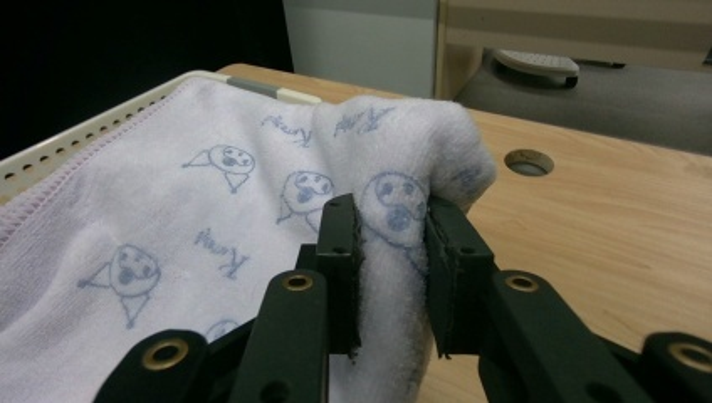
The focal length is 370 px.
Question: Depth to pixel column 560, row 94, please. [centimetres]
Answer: 160.2 centimetres

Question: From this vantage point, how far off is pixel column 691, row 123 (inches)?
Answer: 53.9 inches

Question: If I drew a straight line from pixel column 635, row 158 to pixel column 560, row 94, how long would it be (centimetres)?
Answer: 143.5 centimetres

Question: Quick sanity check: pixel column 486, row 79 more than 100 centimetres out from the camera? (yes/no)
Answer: yes

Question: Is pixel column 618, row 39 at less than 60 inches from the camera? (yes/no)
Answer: yes

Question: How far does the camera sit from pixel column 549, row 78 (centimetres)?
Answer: 172.1 centimetres

